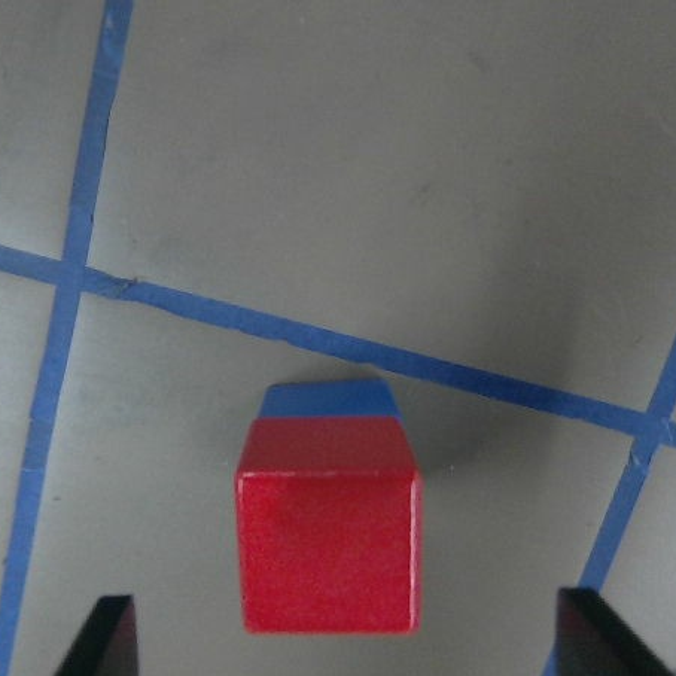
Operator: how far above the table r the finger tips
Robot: approximately 12.4 centimeters
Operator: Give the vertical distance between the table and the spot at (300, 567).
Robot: approximately 9.8 centimeters
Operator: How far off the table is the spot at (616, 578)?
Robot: approximately 0.0 centimeters
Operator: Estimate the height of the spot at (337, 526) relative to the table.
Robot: approximately 9.6 centimeters
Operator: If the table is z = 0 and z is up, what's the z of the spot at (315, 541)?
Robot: approximately 9.7 centimeters
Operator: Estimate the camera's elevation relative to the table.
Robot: approximately 26.8 centimeters
